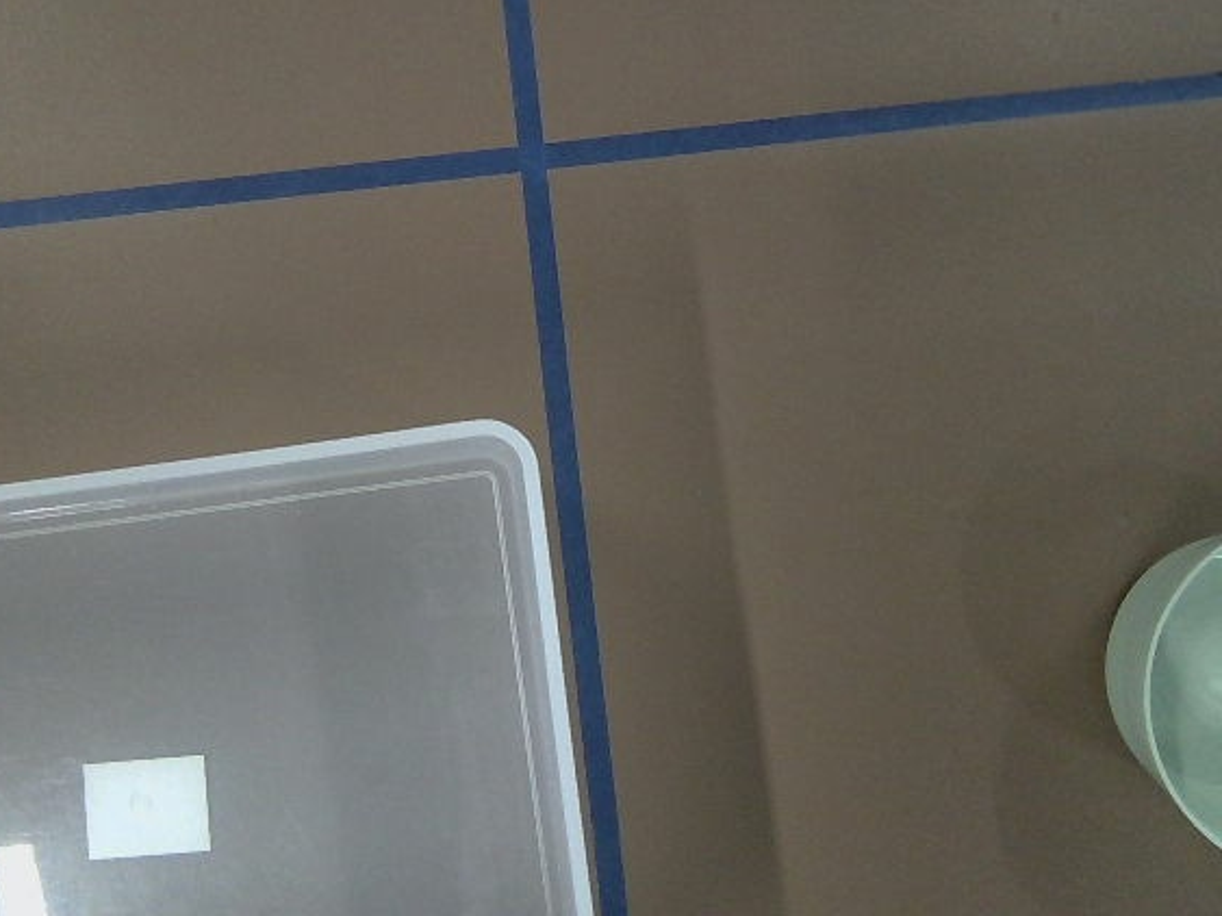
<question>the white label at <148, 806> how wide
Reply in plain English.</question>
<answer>The white label at <148, 806> is approximately 1.8 in in width.</answer>
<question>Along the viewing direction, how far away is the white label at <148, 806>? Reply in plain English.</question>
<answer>Measured from the camera, the white label at <148, 806> is 14.6 in away.</answer>
